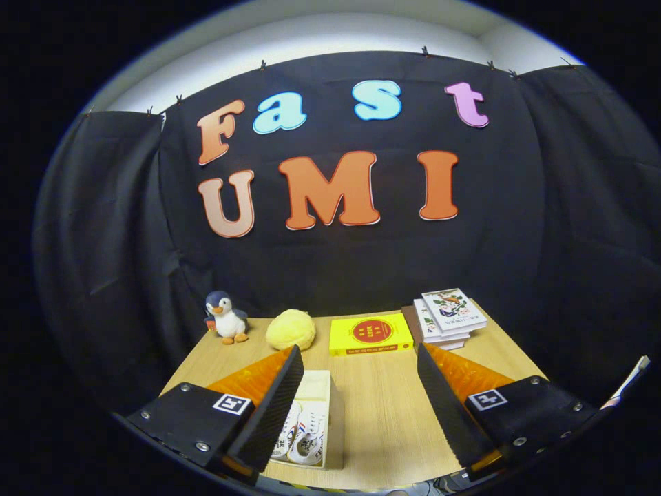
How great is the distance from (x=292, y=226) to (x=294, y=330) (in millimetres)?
474

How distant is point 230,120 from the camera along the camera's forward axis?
33.12 inches

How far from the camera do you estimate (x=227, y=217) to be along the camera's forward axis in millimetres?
964

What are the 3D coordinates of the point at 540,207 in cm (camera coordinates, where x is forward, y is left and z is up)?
(70.3, -96.9, 24.2)

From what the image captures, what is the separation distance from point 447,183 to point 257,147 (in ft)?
2.666

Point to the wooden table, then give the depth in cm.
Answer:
(384, 406), 40.3 cm

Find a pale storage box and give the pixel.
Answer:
[322, 385]

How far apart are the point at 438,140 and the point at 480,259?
23.89 inches

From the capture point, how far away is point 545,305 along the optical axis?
0.742 m

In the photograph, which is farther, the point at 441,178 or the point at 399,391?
the point at 441,178

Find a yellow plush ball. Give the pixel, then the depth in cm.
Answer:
(290,328), 65.9 cm

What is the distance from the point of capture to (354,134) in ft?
2.566

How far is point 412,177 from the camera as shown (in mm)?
793

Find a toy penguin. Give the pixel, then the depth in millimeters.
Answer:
(225, 317), 733 millimeters

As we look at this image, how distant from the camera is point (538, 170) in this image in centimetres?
66.0

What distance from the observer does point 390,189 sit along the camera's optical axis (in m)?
0.819

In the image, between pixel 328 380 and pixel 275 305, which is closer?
pixel 328 380

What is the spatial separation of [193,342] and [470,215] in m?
1.553

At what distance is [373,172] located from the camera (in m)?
0.813

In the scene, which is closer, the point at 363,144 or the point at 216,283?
the point at 363,144

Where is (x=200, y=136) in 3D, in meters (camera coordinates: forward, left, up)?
(0.883, 0.687, 0.657)

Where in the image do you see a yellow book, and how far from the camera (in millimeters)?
(369, 334), 673 millimeters
